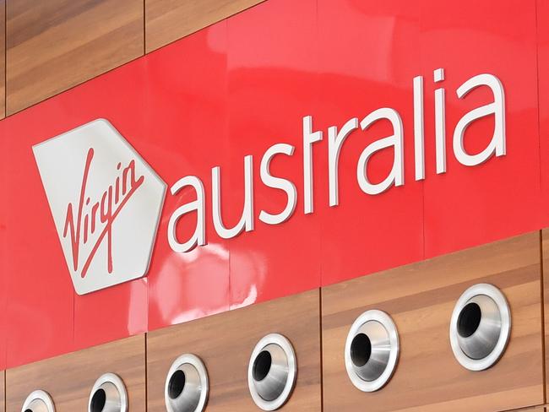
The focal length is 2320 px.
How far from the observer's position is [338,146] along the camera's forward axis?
34.8 feet

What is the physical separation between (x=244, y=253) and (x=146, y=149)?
1383 mm

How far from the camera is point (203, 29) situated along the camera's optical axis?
39.5ft

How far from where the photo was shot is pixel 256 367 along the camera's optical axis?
10.9 meters

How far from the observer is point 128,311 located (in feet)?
40.5

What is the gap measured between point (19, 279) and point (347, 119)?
3.67m

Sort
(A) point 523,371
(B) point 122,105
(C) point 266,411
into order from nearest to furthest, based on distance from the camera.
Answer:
(A) point 523,371
(C) point 266,411
(B) point 122,105

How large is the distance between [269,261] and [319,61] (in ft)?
3.25

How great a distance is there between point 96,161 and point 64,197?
387 millimetres

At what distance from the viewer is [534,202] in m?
9.15

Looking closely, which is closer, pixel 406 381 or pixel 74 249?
pixel 406 381

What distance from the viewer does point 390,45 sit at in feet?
33.9

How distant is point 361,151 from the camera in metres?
10.4

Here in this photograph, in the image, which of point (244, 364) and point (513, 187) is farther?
point (244, 364)

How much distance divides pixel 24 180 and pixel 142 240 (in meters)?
1.72

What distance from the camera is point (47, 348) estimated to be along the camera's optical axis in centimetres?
1317

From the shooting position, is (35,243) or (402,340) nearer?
(402,340)

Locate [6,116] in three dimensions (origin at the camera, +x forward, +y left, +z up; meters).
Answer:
(14.23, 1.65, 0.55)

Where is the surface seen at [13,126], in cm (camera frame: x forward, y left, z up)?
(1411, 159, 49)

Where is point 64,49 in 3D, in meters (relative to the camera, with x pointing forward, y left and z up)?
(13.58, 1.23, 0.92)

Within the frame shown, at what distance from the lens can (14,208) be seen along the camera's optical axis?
13.9 metres

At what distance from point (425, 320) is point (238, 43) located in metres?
2.50

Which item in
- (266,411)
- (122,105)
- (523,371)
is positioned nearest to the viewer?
(523,371)
